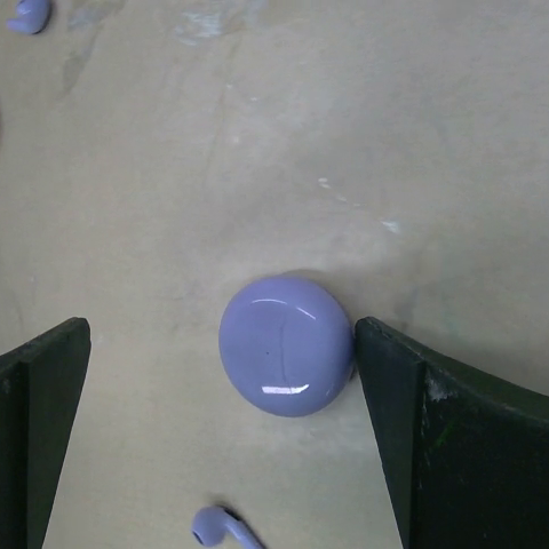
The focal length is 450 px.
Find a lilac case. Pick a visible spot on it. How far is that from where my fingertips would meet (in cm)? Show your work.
Where the fingertips would meet: pixel (222, 328), depth ≈ 15.0 cm
Lilac case: pixel (288, 345), depth ≈ 14.8 cm
Forward = object depth - fingertip depth = 14.8 - 15.0 = -0.2 cm
Right of the fingertips ≈ 2.2 cm
Down from the fingertips ≈ 0.6 cm
Straight-line distance = sqrt(forward^2 + right^2 + down^2) = sqrt((-0.2)^2 + 2.2^2 + 0.6^2) = 2.3 cm
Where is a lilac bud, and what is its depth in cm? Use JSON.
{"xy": [224, 530], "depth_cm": 19.2}
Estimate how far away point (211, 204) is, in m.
0.182
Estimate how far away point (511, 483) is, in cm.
6.9
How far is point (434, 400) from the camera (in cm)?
9.5
